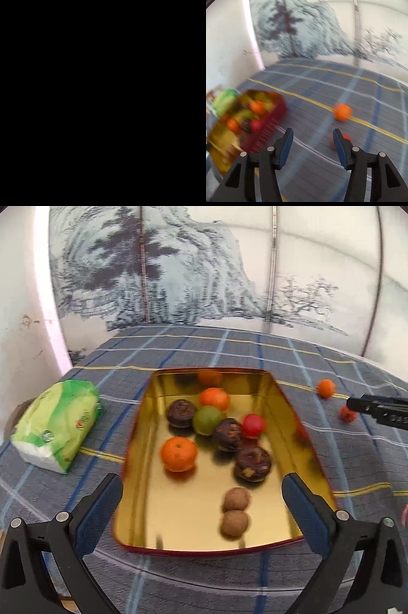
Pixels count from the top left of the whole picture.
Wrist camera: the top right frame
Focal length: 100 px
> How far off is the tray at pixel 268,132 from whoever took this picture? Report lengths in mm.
Depth: 183 millimeters.
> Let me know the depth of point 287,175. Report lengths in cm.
12.7 centimeters or so.
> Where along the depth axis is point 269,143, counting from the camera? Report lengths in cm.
About 18.3 centimeters from the camera.
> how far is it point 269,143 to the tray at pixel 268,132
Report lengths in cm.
roughly 2.5 centimeters
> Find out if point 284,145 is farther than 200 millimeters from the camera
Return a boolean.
False
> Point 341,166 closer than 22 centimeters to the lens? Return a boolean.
True
